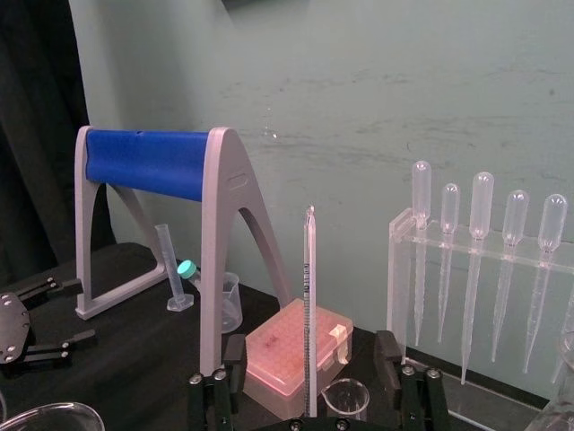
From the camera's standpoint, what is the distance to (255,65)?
2.476 ft

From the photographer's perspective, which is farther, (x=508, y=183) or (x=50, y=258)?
(x=50, y=258)

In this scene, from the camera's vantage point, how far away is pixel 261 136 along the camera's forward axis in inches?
32.06

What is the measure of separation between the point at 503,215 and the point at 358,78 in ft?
1.092

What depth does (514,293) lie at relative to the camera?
0.560 m

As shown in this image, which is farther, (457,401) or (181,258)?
(181,258)

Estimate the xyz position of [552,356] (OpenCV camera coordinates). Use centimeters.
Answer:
(42.5, 21.9, 56.8)

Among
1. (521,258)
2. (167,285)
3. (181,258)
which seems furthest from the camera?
(181,258)

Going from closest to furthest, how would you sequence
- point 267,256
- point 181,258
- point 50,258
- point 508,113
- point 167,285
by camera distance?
point 267,256, point 508,113, point 167,285, point 50,258, point 181,258

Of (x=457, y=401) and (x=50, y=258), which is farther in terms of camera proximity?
(x=50, y=258)

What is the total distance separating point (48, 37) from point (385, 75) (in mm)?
908

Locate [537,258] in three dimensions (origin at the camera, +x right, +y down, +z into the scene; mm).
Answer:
(181, 27, 256)

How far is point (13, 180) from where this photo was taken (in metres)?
0.844

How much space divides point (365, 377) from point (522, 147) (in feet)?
1.290

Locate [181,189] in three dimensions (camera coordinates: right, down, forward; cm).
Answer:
(-11.5, -3.4, 37.3)

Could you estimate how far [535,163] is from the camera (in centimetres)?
50.1

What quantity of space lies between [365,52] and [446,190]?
1.344ft

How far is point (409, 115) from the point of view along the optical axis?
0.590 m

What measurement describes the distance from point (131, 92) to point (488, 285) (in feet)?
3.578

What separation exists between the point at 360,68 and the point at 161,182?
41.2 centimetres

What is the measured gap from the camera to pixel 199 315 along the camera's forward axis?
52.5 centimetres

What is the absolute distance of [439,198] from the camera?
0.601 m

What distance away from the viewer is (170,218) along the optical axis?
3.862 feet
